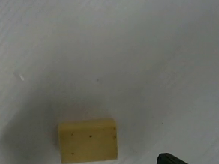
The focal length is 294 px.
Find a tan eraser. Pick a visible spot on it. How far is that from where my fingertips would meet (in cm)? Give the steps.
Where the fingertips would meet: pixel (66, 157), depth: about 14.9 cm
Tan eraser: pixel (88, 141), depth: about 16.0 cm
Forward = object depth - fingertip depth = 16.0 - 14.9 = 1.1 cm
Right of the fingertips: about 1.2 cm
Down from the fingertips: about -0.8 cm
Total distance = sqrt(forward^2 + right^2 + down^2) = sqrt(1.1^2 + 1.2^2 + (-0.8)^2) = 1.8 cm
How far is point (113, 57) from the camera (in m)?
0.158
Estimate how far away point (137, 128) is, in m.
0.171
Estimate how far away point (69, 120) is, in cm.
16.7
